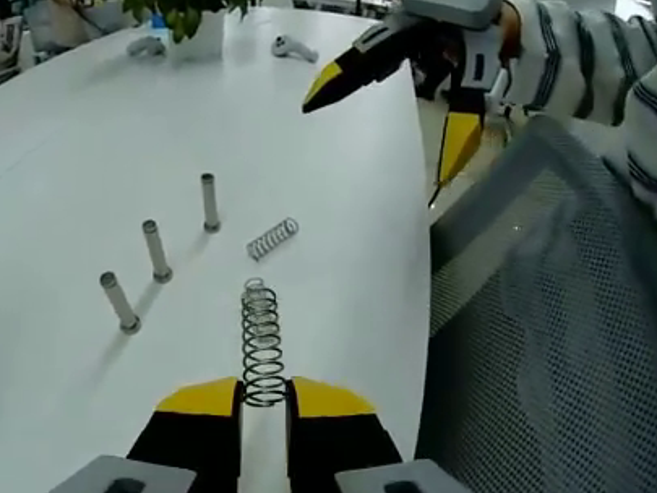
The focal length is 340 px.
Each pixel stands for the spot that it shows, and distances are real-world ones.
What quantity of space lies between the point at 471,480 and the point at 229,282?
24.9 cm

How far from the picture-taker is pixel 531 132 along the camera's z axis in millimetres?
264

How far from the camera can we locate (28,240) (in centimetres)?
25.7

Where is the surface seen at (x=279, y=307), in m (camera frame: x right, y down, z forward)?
(-0.037, 0.048, 0.264)

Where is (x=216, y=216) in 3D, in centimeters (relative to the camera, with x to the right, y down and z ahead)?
(-10.3, -2.7, 30.5)

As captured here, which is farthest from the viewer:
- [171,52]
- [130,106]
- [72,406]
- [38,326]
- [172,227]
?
[171,52]

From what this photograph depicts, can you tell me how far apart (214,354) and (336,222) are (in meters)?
0.177

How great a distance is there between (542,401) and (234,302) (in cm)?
24.3

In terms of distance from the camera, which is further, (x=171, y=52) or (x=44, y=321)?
(x=171, y=52)

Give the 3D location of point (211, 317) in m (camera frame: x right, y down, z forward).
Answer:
(-0.088, 0.055, 0.247)

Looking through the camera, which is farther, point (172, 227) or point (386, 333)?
point (172, 227)

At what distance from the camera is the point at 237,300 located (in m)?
0.262

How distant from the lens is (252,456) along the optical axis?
0.596 feet

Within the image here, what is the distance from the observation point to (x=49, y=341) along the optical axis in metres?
0.197

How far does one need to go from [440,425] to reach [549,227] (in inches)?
7.18

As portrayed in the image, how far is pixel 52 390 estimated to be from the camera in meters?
0.172

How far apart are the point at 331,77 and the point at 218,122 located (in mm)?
274

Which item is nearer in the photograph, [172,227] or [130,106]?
[172,227]

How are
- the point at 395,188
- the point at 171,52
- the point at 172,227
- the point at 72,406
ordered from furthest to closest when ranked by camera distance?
1. the point at 171,52
2. the point at 395,188
3. the point at 172,227
4. the point at 72,406

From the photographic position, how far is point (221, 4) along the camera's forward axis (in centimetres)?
61.6

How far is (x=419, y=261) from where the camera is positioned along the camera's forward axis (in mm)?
322

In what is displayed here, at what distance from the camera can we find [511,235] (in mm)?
282

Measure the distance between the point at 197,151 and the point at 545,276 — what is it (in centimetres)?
40.8
